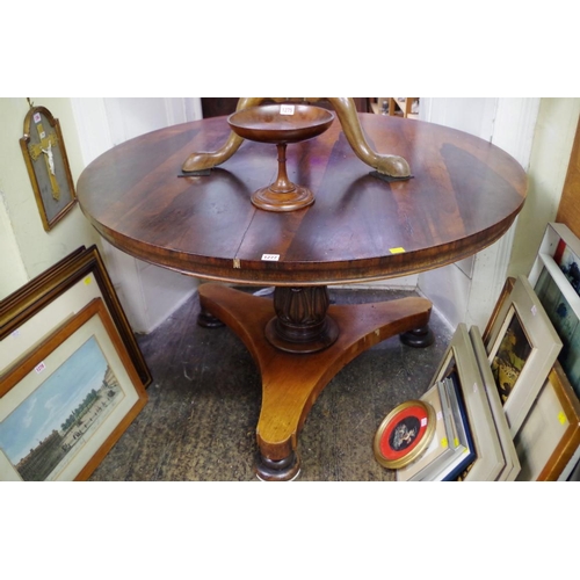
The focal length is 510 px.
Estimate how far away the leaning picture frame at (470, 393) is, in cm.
121.2
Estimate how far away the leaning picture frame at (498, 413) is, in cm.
113.8
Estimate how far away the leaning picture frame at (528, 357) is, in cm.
117.5
